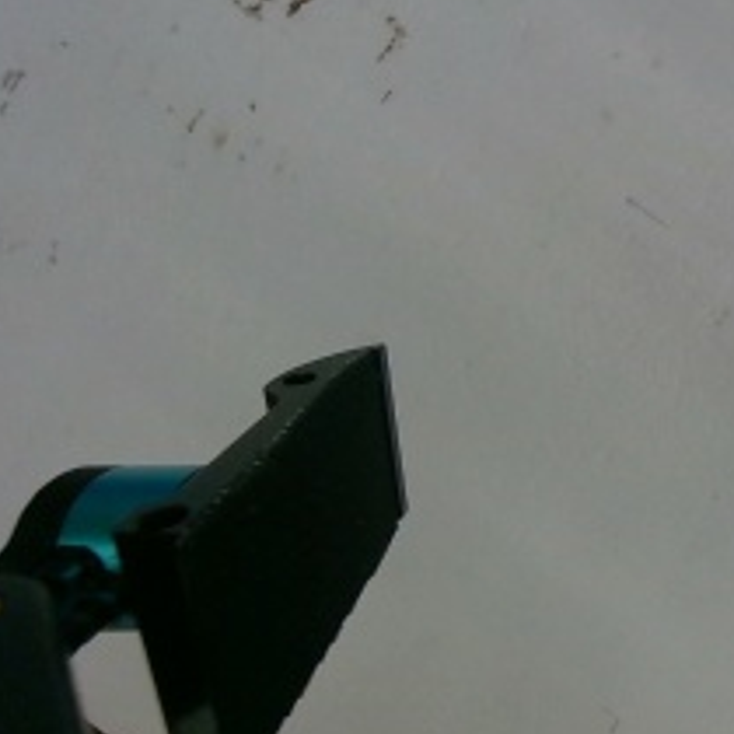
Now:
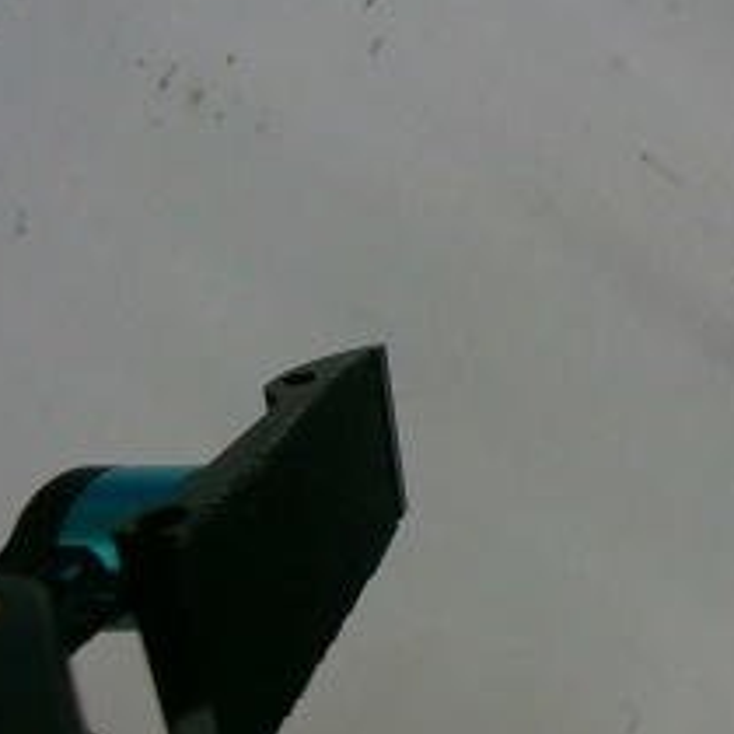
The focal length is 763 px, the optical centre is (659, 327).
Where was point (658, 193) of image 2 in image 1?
[642, 233]
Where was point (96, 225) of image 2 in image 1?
[123, 256]
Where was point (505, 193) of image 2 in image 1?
[501, 232]
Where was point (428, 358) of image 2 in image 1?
[428, 382]
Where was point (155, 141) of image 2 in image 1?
[180, 179]
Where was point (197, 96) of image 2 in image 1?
[221, 139]
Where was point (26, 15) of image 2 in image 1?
[66, 64]
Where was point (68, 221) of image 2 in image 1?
[97, 252]
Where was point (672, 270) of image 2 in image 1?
[654, 304]
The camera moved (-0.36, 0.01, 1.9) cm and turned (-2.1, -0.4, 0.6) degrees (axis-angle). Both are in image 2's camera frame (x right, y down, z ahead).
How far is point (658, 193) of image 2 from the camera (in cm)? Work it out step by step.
Same point in image 1: (642, 233)
Lens distortion: small
Without the rotation = (642, 233) rotated by (2.1, 0.4, -0.6) degrees = (646, 205)
Parallax in x = 646 - 658 = -12 px
Pixels from centre = 646 - 659 = -13 px
Depth = (focal length · move right - pixels from centre · move ahead) / parallax = (763 · (-0.36) - (-13) · 1.9) / (-12) = (-274.68 - (-24.7)) / (-12) = -249.98 / (-12) = 20.8 cm
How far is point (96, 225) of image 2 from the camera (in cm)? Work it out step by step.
Same point in image 1: (123, 256)
Lens distortion: small
Without the rotation = (123, 256) rotated by (2.1, 0.4, -0.6) degrees = (128, 234)
Parallax in x = 128 - 96 = 32 px
Pixels from centre = 128 - 659 = -531 px
Depth = (focal length · move right - pixels from centre · move ahead) / parallax = (763 · (-0.36) - (-531) · 1.9) / 32 = (-274.68 - (-1008.9)) / 32 = 734.22 / 32 = 22.9 cm
